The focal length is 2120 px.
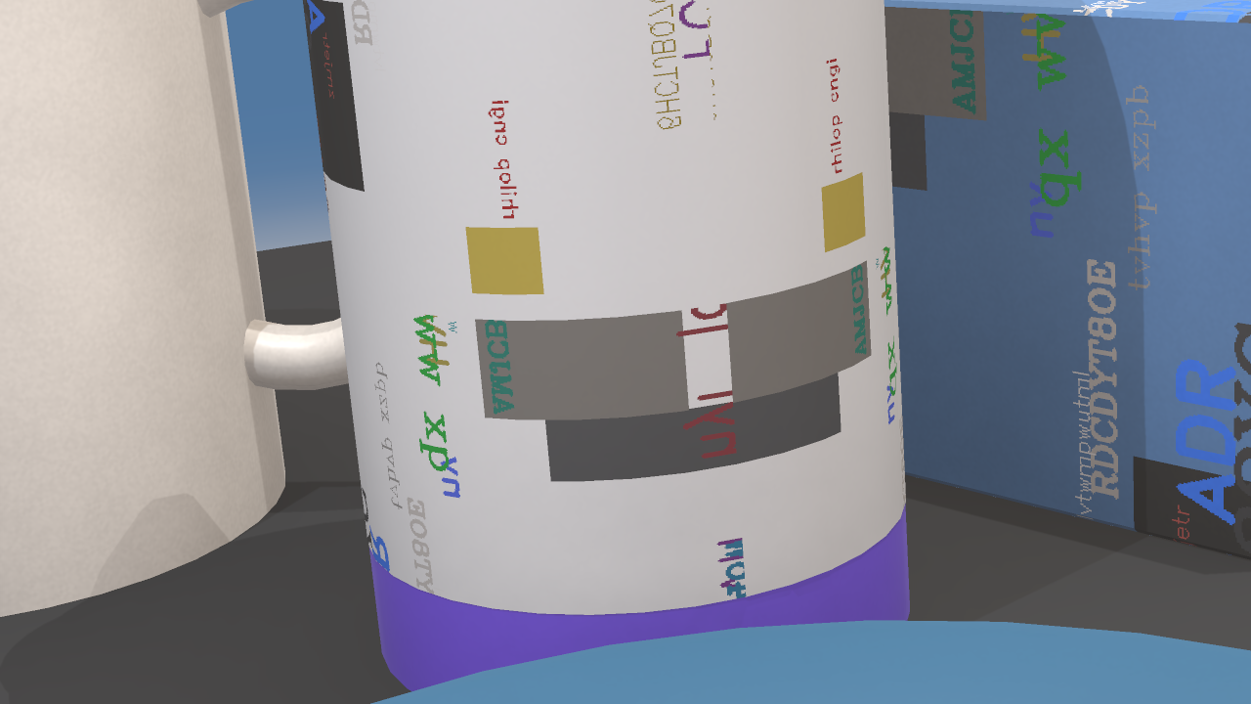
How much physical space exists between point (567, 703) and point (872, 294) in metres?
0.06

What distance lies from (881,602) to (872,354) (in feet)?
0.10

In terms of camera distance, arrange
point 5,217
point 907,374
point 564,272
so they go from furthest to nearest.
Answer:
point 907,374
point 5,217
point 564,272

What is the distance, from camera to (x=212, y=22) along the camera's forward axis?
0.31 meters

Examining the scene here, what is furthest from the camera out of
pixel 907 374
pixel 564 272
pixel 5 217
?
pixel 907 374

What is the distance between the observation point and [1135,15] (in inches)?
10.67

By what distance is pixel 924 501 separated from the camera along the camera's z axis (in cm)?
31.0

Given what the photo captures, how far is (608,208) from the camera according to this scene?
0.746 feet

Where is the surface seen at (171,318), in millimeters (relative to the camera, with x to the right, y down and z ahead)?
(-65, -5, 301)

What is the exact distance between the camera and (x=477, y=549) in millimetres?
244

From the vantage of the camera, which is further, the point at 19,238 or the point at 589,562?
the point at 19,238

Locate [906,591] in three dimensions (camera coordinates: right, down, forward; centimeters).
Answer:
(3.6, 3.0, 26.9)

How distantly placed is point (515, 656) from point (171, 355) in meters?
0.08

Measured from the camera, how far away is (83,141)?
28.6cm

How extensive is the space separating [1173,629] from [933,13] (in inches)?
3.58

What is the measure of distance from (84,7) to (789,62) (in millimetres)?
106

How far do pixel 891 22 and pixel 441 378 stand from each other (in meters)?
0.10

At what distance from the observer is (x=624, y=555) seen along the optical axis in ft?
0.78

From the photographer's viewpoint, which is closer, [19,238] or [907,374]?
[19,238]

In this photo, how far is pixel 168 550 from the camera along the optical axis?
1.004 ft

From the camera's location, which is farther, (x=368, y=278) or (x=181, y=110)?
(x=181, y=110)

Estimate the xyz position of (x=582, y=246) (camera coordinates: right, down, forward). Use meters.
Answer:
(-0.005, -0.011, 0.229)

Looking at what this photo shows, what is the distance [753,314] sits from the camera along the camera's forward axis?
235 mm
